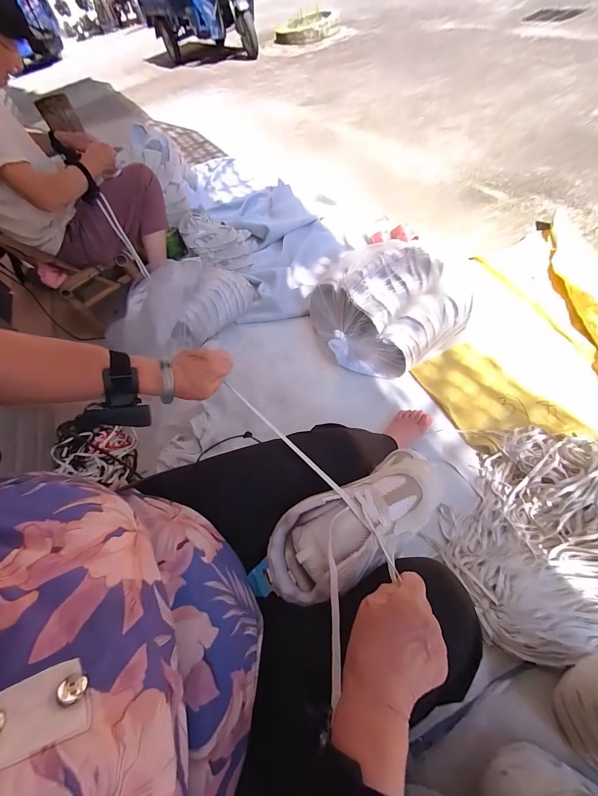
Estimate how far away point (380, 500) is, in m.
0.354
